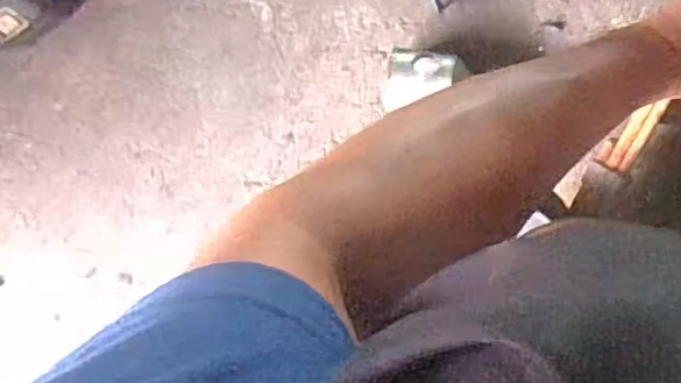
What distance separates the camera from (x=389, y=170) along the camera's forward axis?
31.9cm

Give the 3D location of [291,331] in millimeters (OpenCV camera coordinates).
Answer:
(-14, 46, 256)

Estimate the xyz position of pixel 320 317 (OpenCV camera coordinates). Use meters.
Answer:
(-0.004, 0.044, 0.268)

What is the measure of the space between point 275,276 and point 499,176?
0.390ft

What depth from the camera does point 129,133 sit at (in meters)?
0.773

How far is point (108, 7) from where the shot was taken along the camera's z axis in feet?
2.467

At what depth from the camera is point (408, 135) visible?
331mm

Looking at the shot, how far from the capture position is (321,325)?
26.5 cm

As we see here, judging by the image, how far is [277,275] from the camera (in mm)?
280

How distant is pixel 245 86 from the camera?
2.361 ft

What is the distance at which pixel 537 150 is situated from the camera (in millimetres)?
351

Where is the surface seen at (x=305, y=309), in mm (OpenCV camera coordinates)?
(-10, 41, 268)

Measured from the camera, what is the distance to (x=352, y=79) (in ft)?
2.241

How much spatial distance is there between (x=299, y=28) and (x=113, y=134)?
8.63 inches
